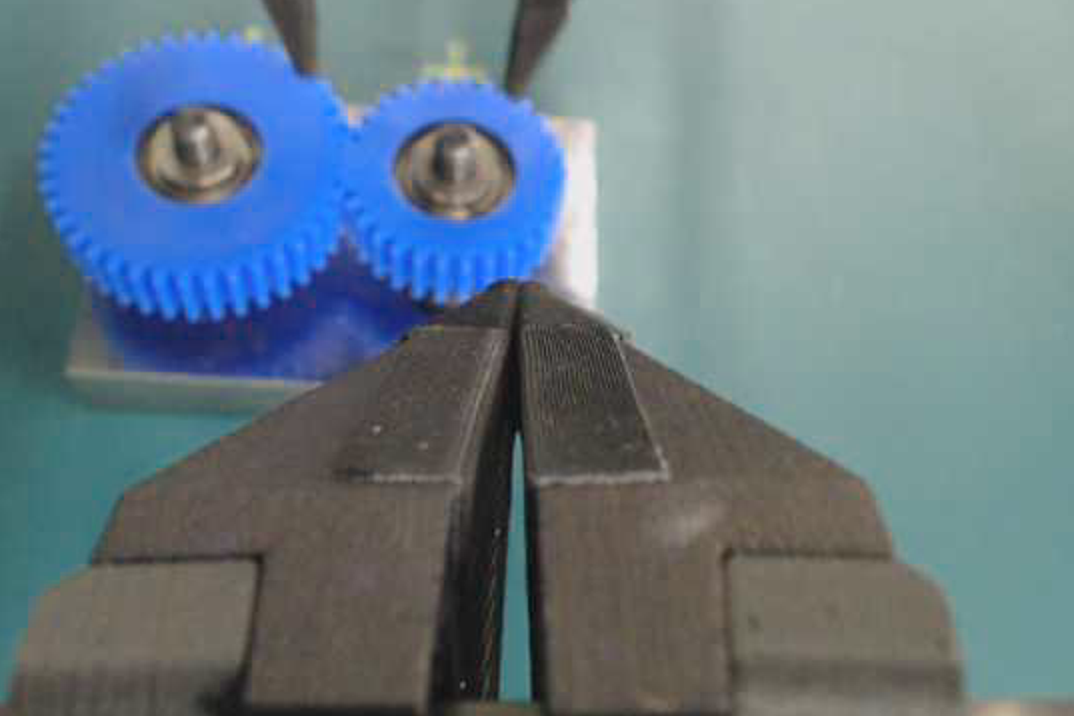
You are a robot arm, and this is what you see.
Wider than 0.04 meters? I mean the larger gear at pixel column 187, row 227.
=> Yes
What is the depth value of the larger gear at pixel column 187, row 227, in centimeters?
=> 32.7
